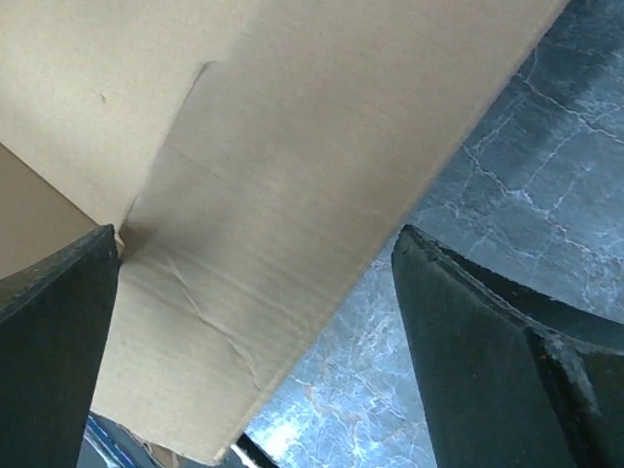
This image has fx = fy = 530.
### how far left-right is the box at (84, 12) relative to the hand
Give it in cm. Round it. Number only. Positive means right.
-8

### Please estimate how far the box lies ahead of the gripper tips along its pointing axis. Give it in cm. Round it. Number only.
13

